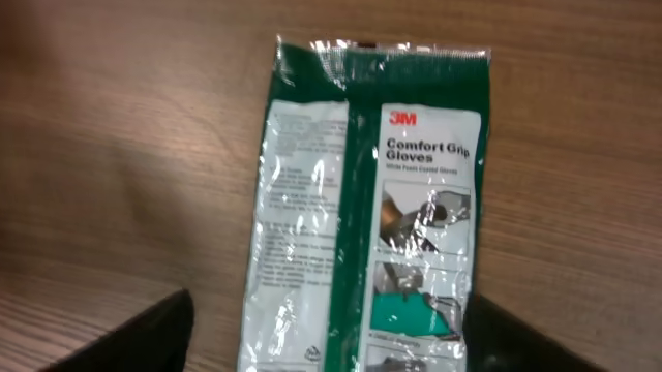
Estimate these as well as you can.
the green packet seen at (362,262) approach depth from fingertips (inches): 3.7
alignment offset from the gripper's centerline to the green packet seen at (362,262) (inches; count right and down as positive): 0.8, 2.2
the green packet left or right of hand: right
